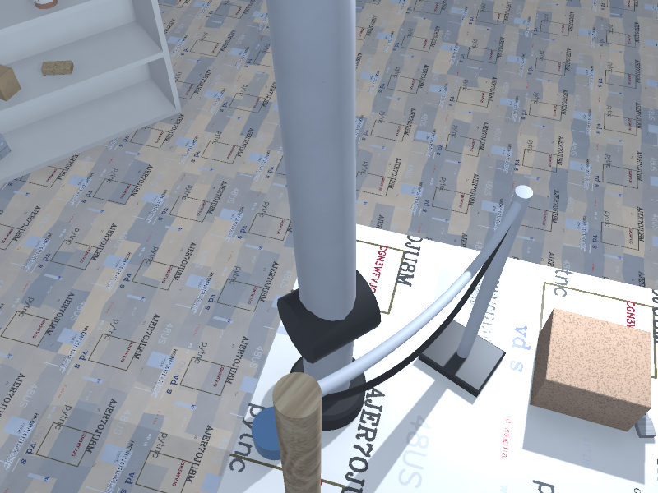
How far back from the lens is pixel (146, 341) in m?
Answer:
1.59
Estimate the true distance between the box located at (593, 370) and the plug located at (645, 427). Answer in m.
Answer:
0.09
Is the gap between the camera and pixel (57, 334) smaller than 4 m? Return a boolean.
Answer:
True
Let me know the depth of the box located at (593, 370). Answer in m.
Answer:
0.67
